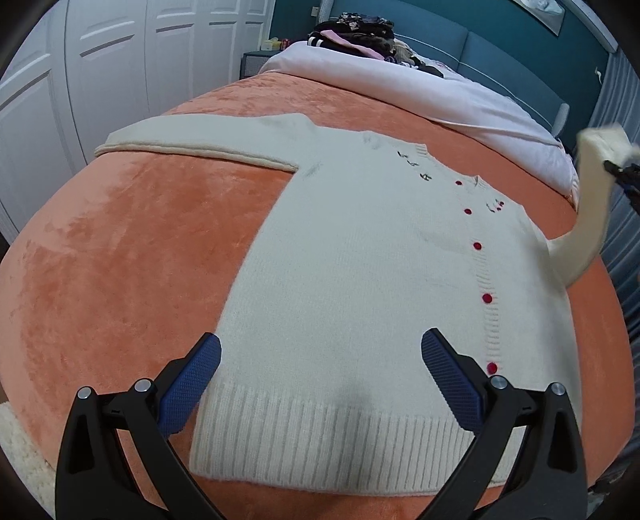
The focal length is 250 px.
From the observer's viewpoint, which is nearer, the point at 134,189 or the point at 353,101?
the point at 134,189

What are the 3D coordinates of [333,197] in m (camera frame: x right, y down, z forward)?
(0.014, -0.067, 0.258)

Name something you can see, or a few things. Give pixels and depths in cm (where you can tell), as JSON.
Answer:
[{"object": "white duvet", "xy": [420, 92], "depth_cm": 62.6}, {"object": "teal headboard", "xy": [499, 52]}, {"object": "small cream knit cardigan", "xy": [360, 260], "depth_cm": 21.2}, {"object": "cream rug", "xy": [20, 447]}, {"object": "orange velvet bed cover", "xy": [119, 260], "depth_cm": 16.7}, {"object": "raised sleeve", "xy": [591, 199]}]

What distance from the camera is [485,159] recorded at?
59.6 centimetres

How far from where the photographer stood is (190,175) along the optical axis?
0.254 meters

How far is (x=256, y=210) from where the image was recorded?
241 mm

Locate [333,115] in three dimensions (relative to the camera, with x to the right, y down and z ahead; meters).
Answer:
(0.030, -0.316, 0.469)

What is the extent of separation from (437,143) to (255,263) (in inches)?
22.70

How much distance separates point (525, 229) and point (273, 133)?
0.475 m

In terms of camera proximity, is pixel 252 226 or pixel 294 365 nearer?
pixel 294 365

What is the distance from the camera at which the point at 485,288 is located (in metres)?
0.223

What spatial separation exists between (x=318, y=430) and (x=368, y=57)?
97.9 centimetres

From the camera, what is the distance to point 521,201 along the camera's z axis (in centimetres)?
47.3

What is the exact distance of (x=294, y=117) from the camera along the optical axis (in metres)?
0.356

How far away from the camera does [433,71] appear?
0.692 m

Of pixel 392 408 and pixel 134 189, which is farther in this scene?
pixel 134 189

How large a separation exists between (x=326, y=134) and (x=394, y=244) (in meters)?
0.236

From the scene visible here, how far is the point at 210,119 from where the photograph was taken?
0.325 m
